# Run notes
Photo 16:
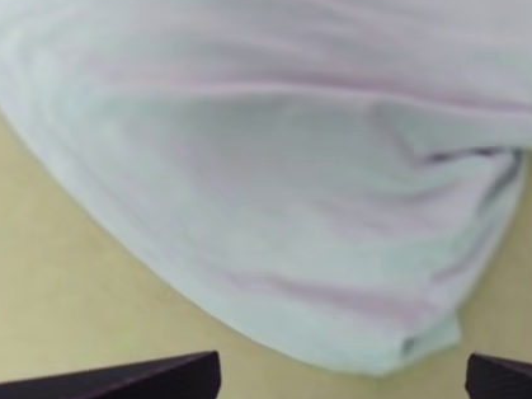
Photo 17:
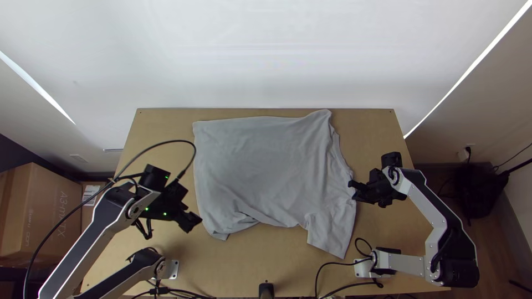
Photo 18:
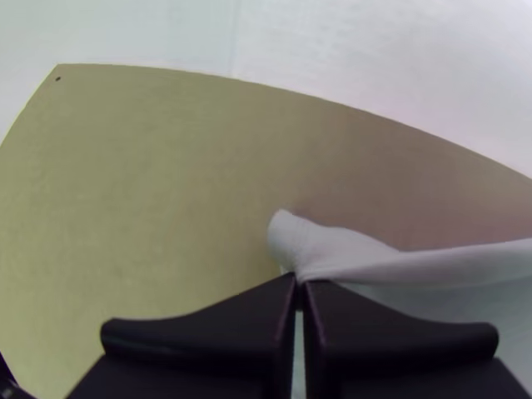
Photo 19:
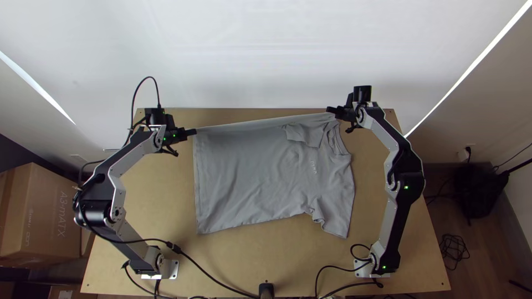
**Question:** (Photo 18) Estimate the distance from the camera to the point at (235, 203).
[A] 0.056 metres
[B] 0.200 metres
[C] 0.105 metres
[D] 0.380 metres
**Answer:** [B]

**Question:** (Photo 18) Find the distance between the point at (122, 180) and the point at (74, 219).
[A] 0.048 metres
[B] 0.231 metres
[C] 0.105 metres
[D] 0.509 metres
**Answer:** [A]

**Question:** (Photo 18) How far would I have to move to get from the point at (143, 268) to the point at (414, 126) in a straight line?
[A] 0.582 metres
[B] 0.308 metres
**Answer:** [B]

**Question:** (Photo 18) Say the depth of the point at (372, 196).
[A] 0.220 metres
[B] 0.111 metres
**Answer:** [A]

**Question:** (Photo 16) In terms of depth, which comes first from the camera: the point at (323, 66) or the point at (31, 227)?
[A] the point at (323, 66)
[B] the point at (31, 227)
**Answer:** [B]

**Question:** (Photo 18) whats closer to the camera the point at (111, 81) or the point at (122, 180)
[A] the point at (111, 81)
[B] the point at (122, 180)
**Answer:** [B]

